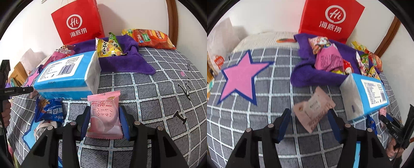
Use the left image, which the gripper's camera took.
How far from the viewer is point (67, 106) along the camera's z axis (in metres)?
0.14

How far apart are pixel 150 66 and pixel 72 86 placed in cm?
16.8

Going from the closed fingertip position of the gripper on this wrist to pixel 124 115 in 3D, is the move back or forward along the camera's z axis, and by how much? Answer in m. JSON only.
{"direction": "back", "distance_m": 0.040}

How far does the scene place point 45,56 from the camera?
1.677 ft

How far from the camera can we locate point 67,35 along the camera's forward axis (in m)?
0.32

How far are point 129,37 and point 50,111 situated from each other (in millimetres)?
333

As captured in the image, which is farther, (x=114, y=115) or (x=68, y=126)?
(x=114, y=115)

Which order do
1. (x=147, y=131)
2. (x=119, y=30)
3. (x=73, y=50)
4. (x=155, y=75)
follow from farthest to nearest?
(x=119, y=30) > (x=73, y=50) > (x=155, y=75) > (x=147, y=131)

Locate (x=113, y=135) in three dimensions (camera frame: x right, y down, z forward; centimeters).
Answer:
(1.1, 6.5, 9.3)

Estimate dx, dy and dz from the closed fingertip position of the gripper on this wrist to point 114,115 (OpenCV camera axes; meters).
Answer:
(0.011, 0.002, -0.025)

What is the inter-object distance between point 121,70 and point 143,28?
42.5 cm

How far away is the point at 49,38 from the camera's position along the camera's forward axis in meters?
0.40

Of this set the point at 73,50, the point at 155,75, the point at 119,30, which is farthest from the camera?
the point at 119,30

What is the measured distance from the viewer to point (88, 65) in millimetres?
119

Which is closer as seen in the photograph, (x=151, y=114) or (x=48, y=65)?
(x=151, y=114)

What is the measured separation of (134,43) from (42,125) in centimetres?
29.1

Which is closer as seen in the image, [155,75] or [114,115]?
[114,115]

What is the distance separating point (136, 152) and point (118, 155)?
52mm

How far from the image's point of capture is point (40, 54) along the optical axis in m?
0.48

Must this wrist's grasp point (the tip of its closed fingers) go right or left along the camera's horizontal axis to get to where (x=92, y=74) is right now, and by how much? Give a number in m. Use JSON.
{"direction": "left", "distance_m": 0.022}

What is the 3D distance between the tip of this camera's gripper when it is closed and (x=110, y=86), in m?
0.05

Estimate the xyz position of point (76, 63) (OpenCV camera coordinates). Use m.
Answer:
(-0.050, -0.042, 0.129)

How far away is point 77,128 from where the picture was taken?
70 millimetres

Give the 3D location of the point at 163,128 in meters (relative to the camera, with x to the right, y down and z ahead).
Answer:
(0.060, 0.042, 0.058)

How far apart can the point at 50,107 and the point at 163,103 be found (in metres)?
0.20

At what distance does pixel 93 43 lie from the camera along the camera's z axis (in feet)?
1.05

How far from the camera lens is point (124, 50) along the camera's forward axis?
23.8 cm
